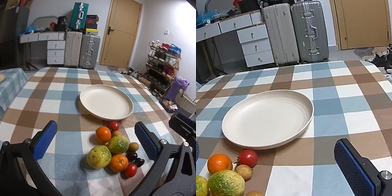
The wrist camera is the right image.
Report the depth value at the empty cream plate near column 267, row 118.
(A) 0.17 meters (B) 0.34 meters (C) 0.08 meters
B
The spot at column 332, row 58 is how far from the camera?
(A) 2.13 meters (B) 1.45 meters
A
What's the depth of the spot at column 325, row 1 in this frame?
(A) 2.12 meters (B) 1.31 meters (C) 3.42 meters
A
